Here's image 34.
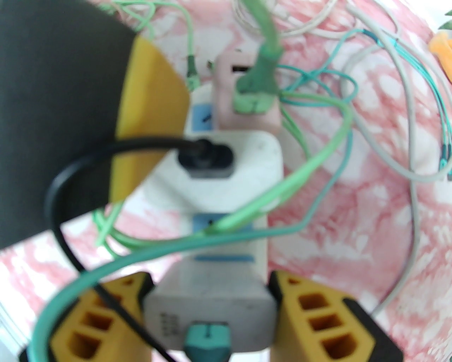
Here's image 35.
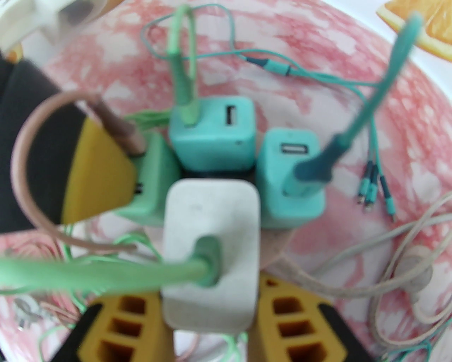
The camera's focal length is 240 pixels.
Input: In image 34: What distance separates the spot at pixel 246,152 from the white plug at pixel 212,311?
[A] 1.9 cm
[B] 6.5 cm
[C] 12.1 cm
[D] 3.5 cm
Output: [B] 6.5 cm
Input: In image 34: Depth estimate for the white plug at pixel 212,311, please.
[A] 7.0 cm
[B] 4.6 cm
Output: [A] 7.0 cm
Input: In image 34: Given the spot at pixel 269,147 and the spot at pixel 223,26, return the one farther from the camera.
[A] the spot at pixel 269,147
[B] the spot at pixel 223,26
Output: [B] the spot at pixel 223,26
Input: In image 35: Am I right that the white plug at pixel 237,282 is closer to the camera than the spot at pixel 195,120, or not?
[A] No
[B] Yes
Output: [B] Yes
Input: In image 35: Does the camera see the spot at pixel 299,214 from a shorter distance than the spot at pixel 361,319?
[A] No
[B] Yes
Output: [B] Yes
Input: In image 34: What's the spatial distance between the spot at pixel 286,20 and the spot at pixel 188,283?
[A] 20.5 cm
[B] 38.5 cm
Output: [A] 20.5 cm
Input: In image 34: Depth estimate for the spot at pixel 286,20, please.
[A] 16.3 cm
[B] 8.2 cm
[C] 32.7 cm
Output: [A] 16.3 cm
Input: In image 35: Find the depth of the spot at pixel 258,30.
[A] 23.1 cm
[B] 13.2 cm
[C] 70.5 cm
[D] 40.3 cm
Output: [A] 23.1 cm
